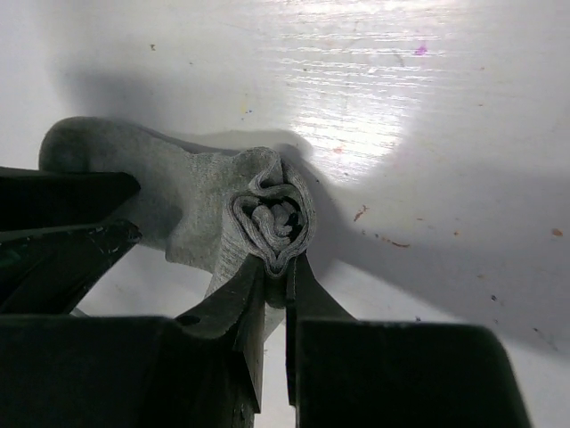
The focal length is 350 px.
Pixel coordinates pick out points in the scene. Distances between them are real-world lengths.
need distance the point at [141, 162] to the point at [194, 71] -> Roughly 7.1 centimeters.
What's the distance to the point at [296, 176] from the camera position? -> Roughly 14.3 centimeters.
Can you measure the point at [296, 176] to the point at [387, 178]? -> Roughly 3.7 centimeters.
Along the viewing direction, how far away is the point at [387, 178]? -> Roughly 12.6 centimeters.
